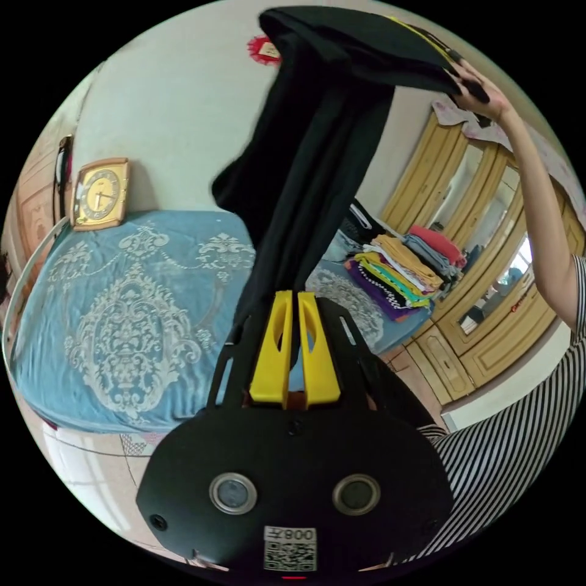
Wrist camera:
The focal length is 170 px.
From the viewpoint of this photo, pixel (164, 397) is 333mm away.
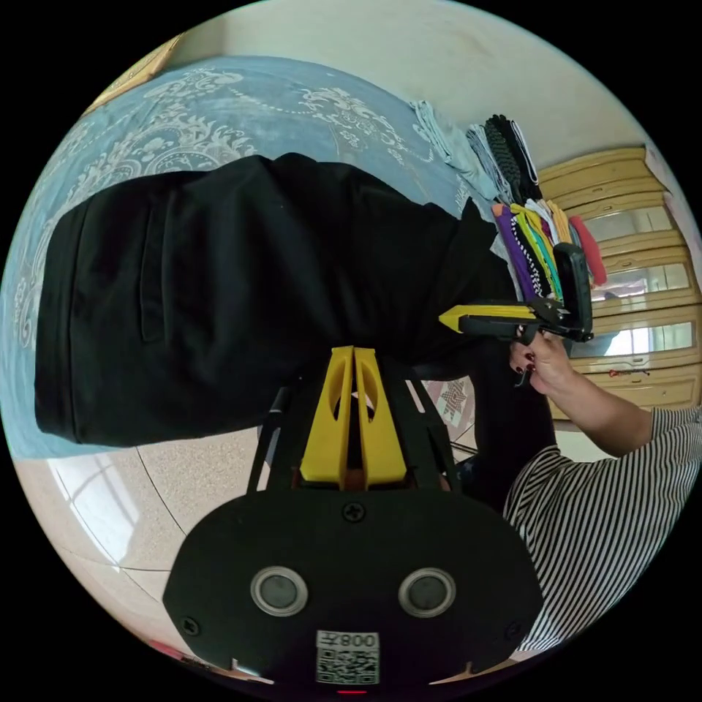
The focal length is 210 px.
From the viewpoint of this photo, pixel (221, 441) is 727mm away.
